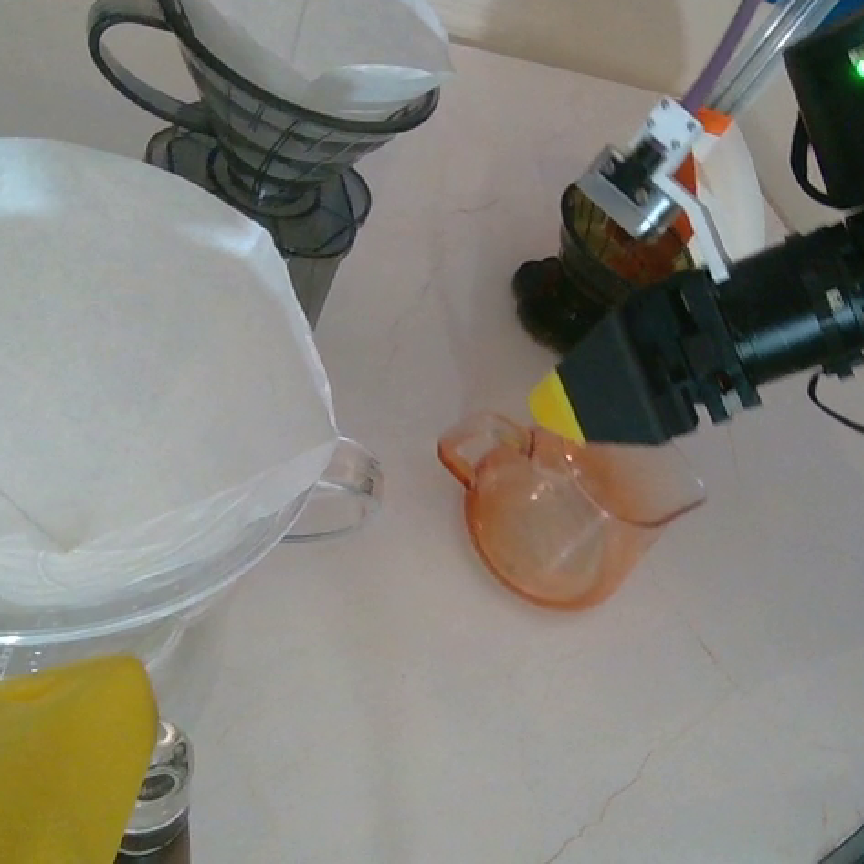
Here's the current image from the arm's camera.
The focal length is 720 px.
Which side of the orange dripper located at <559, 526>, right or left from the camera's view, is nearer to the filter located at <81, 353> for a hand to reach in?
left
After img = np.flipud(img), which side of the orange dripper located at <559, 526> is the filter located at <81, 353> on, right or left?
left
To drag a selection box from the center of the filter located at <81, 353> to the center of the orange dripper located at <559, 526> in top-origin pixel coordinates, would the y displacement be positive or negative?
positive
